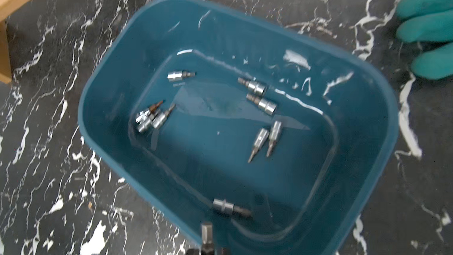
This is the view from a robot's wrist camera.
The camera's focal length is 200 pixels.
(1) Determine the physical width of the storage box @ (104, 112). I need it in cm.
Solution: 16.7
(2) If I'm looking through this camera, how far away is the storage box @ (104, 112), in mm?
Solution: 218
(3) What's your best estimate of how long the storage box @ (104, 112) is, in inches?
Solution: 9.7
